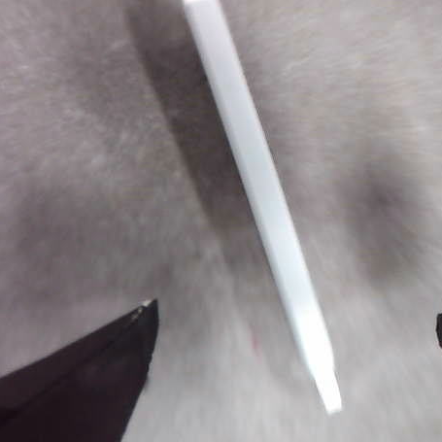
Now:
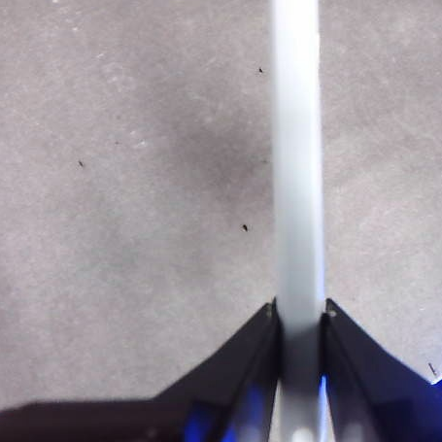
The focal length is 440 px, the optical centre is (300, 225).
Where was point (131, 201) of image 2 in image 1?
out of view
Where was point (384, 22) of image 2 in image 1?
[432, 23]
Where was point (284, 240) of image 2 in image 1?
moved
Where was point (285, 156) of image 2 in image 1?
moved
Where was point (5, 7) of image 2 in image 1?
out of view
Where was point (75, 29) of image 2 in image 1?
out of view
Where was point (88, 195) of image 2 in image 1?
out of view
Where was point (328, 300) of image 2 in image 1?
on the gripper
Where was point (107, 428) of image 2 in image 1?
on the gripper
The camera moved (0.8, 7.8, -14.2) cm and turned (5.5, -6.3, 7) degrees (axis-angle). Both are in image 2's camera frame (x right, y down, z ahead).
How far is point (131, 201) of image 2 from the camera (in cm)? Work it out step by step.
In image 1: out of view, so can't triangulate
Depth by eye ≈ 31.1 cm
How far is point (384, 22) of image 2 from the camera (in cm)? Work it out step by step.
In image 1: (432, 23)
Lens distortion: small
Without the rotation = (432, 23) rotated by (-5.5, 6.3, -7) degrees = (457, 49)
Shift in x = 457 − 384 = 73 px
Pixels from centre = 457 − 300 = 157 px
Depth = (focal length × move right − pixels from centre × move ahead) / shift = (440 × 0.8 − 157 × (-14.2)) / 73 = (352 − (-2229.4)) / 73 = 2581.4 / 73 = 35.4 cm
